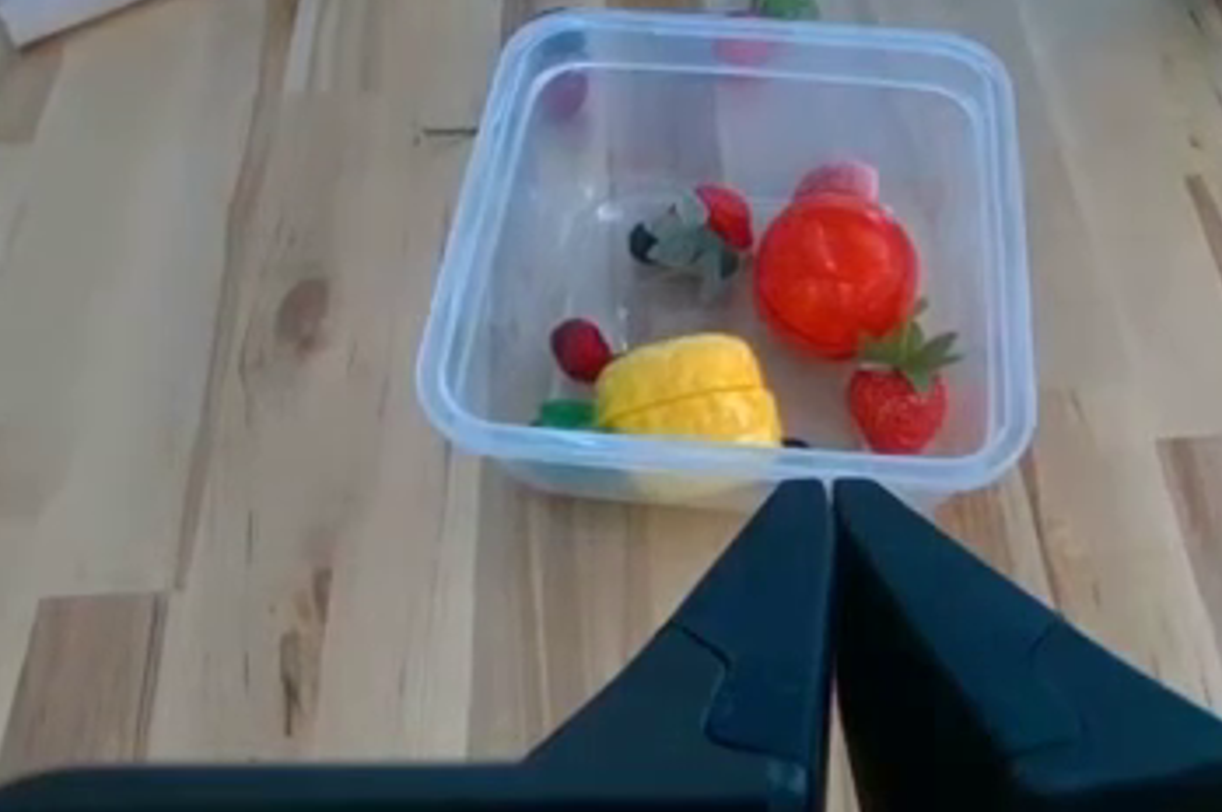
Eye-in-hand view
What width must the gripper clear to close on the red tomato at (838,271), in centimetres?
About 5.2 centimetres across.
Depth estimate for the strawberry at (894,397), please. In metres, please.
The strawberry at (894,397) sits about 0.361 metres away.
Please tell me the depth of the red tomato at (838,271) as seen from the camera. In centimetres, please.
The red tomato at (838,271) sits about 36.4 centimetres away.
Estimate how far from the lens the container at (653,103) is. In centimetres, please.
Roughly 40.8 centimetres.
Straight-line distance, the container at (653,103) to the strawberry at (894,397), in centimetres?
It's about 13.8 centimetres.
